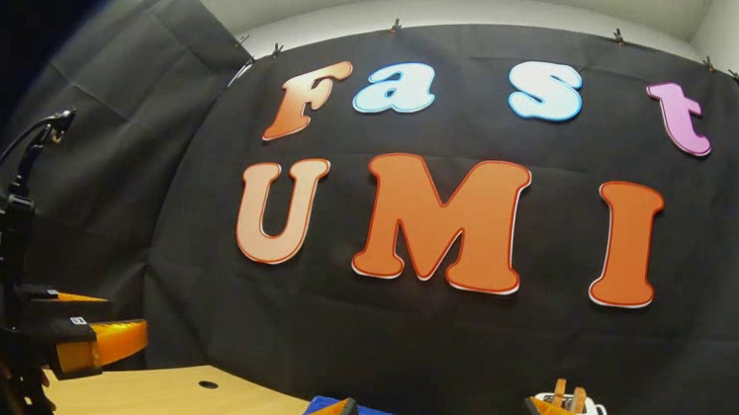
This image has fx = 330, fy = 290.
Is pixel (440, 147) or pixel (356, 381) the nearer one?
Pixel (356, 381).
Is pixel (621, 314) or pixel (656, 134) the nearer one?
Pixel (621, 314).
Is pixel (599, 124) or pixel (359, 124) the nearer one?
Pixel (599, 124).
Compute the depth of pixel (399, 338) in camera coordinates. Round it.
23 inches.
